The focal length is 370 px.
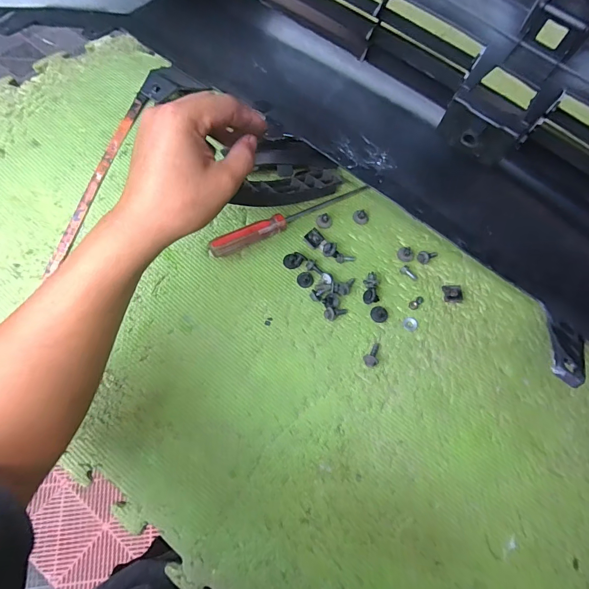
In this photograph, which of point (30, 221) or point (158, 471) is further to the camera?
point (30, 221)

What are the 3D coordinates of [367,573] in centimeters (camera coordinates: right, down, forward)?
(6.8, 25.9, 33.9)

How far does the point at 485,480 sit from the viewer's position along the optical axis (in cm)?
35.4

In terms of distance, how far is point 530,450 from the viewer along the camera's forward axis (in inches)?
14.32

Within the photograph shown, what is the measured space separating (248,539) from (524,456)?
0.282 m

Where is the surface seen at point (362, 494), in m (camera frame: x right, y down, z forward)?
(0.066, 0.196, 0.358)

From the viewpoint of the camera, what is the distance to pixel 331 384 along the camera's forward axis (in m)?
0.394

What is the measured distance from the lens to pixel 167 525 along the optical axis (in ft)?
1.184

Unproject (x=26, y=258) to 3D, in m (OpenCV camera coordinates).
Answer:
(-0.305, -0.041, 0.417)

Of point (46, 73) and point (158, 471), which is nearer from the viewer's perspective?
point (158, 471)

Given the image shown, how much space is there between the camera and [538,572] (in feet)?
1.074

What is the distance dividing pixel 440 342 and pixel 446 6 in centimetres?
33.6

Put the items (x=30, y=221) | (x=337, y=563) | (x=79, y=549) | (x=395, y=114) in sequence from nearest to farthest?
(x=337, y=563)
(x=30, y=221)
(x=395, y=114)
(x=79, y=549)

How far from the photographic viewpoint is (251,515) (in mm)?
359

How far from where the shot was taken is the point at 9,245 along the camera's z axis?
41.6 cm

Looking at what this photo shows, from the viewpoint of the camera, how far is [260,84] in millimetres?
498

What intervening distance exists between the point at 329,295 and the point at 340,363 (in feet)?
0.252

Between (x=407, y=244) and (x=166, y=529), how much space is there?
40.9 centimetres

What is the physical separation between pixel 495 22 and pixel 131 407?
0.522m

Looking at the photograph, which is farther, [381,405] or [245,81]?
[245,81]

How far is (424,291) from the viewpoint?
0.433m

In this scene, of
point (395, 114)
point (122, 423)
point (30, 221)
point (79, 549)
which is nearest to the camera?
point (122, 423)

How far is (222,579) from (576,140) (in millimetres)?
532
